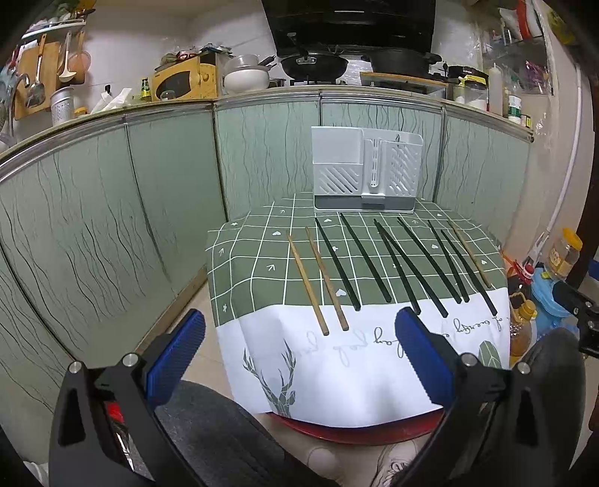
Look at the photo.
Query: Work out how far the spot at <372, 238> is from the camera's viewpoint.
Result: approx. 40.1 centimeters
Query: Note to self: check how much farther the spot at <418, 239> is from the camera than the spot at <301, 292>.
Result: approx. 10.3 centimeters
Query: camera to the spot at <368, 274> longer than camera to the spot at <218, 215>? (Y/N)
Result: N
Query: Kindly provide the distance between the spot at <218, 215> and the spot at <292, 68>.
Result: approx. 77.4 centimeters
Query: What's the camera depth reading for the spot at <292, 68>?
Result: approx. 81.5 centimeters
